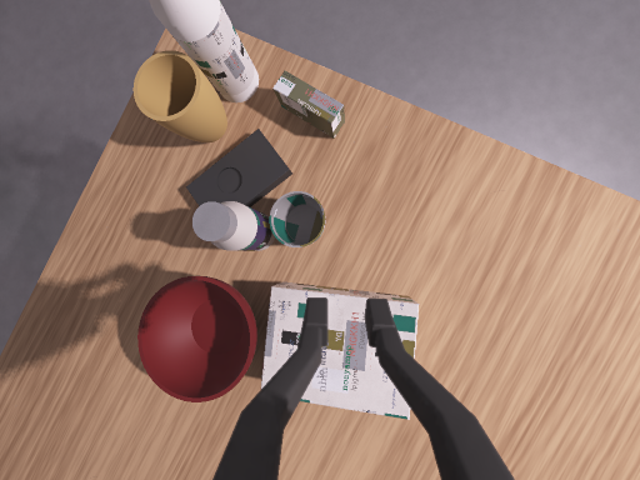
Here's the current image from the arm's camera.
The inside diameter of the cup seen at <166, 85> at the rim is 5.6 cm.
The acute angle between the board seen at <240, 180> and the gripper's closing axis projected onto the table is 38°.
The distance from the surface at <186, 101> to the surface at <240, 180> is 10.6 cm.
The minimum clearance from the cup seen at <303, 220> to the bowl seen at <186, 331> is 6.3 cm.
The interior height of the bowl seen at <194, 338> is 4.3 cm.
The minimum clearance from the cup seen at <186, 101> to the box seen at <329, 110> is 5.6 cm.
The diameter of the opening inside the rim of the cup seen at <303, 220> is 5.0 cm.
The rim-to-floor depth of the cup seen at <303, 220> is 3.9 cm.
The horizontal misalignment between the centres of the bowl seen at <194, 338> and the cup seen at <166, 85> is 22.9 cm.
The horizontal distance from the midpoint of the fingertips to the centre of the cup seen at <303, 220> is 7.5 cm.
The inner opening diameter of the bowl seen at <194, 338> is 10.9 cm.
